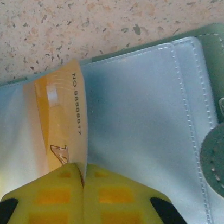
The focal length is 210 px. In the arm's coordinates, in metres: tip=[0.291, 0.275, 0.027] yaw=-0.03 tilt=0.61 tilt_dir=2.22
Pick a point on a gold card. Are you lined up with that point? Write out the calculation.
Gold card: at (58, 121)
Spot straight below the gripper: (98, 162)
Offset right in the image ≈ -0.015 m
Offset up in the image ≈ 0.023 m
Image right, in the arm's axes = (cos(yaw), sin(yaw)) = (cos(-0.03), sin(-0.03)) = (1.000, -0.030)
Image up, in the arm's axes = (-sin(yaw), cos(yaw)) = (0.030, 1.000)
Move = offset right * image right + offset up * image up = -0.015 * (1.000, -0.030) + 0.023 * (0.030, 1.000) = (-0.014, 0.023) m
Target = tip + move = (0.291, 0.275) + (-0.014, 0.023) = (0.277, 0.298) m
Length of the move = sqrt((-0.014)^2 + 0.023^2) = 0.027 m
Lined up (within 0.02 m)? 0.027 >= 0.02, so no
